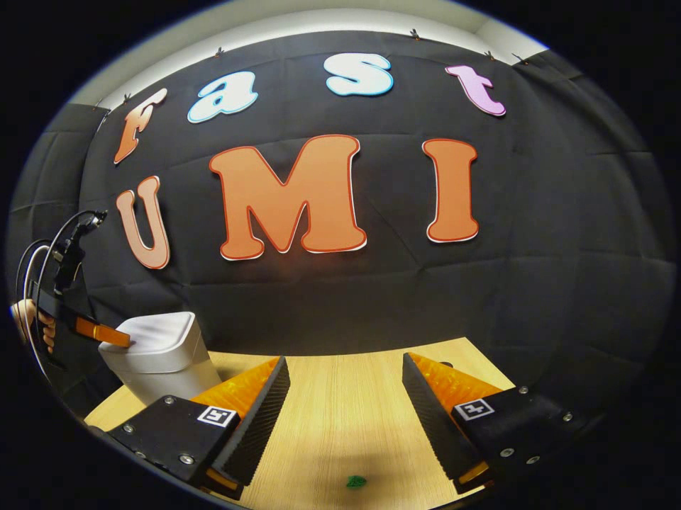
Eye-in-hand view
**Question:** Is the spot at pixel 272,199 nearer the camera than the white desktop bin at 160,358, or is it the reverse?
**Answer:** white desktop bin at 160,358

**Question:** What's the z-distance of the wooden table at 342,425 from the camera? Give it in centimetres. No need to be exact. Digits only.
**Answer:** 32

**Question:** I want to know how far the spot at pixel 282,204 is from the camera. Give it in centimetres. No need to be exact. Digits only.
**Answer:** 50

